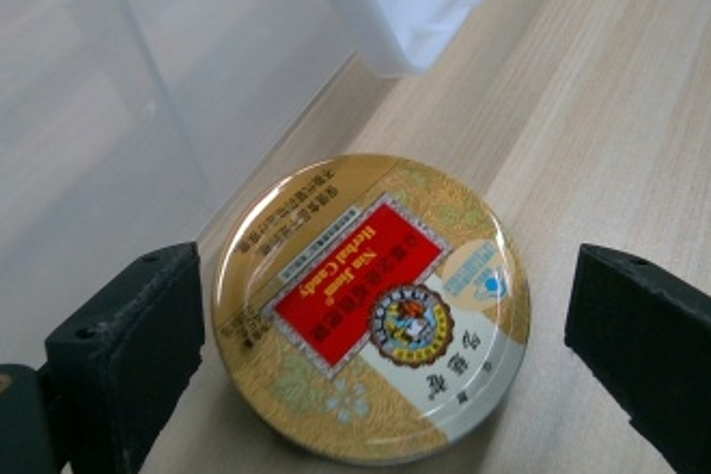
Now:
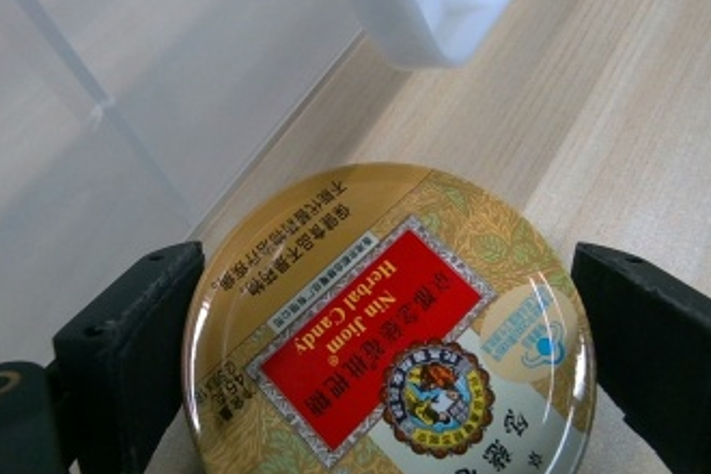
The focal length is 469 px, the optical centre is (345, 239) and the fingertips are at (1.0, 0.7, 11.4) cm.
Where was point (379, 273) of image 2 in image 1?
[362, 236]
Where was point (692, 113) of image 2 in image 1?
[619, 118]
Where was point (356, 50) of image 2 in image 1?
[344, 73]
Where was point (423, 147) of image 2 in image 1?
[403, 146]
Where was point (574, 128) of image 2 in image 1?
[524, 131]
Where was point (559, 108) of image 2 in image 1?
[512, 116]
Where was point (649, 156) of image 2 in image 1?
[585, 152]
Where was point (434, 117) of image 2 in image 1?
[410, 123]
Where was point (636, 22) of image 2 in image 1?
[573, 47]
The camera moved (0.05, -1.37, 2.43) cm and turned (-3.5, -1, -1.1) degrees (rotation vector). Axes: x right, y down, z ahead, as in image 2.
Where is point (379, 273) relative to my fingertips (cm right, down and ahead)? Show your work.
Same point in image 1: (362, 236)
Lens distortion: small
With the camera's turn undone = (362, 236) rotated by (3.5, 1, 1.1) degrees = (371, 208)
Shift in y = 208 - 273 = -65 px
Pixels from centre = 208 - 239 = -31 px
Depth = (focal length * move down - pixels from centre * move ahead) / shift = (469 * (-1.37) - (-31) * 2.43) / (-65) = (-642.53 - (-75.33)) / (-65) = -567.2 / (-65) = 8.7 cm
Right of the camera = (x - centre x) * depth / focal length = (379 - 345) * 8.7 / 469 = 0.6 cm
Down from the camera = (y - centre y) * depth / focal length = (273 - 239) * 8.7 / 469 = 0.6 cm
Offset = (right, down, depth) - fingertips = (0.6, 0.6, 8.7) - (1.0, 0.7, 11.4) = (-0.4, -0.1, -2.7) cm
Would closing now pinch that exact spot? yes
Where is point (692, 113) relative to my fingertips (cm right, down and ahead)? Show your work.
Same point in image 1: (619, 118)
Lens distortion: small
With the camera's turn undone = (619, 118) rotated by (3.5, 1, 1.1) degrees = (638, 91)
Shift in x = 638 - 692 = -54 px
Pixels from centre = 638 - 345 = 293 px
Depth = (focal length * move right - pixels from centre * move ahead) / shift = (469 * 0.05 - 293 * 2.43) / (-54) = (23.45 - 711.99) / (-54) = -688.54 / (-54) = 12.8 cm
Right of the camera = (x - centre x) * depth / focal length = (692 - 345) * 12.8 / 469 = 9.5 cm
Down from the camera = (y - centre y) * depth / focal length = (113 - 239) * 12.8 / 469 = -3.4 cm
Offset = (right, down, depth) - fingertips = (9.5, -3.4, 12.8) - (1.0, 0.7, 11.4) = (8.5, -4.1, 1.4) cm
Would closing now pinch that exact spot? no
